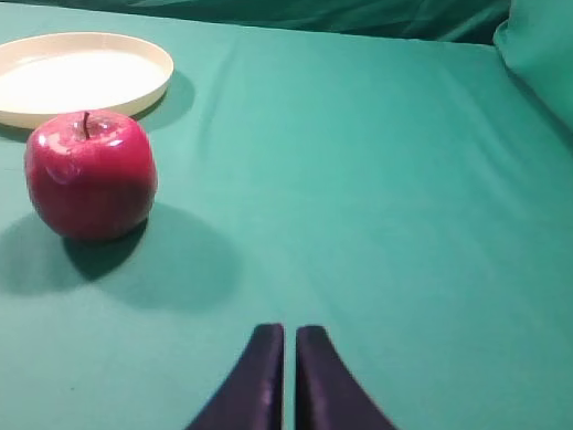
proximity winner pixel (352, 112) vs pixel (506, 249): pixel (506, 249)
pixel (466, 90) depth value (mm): 531
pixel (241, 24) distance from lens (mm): 720
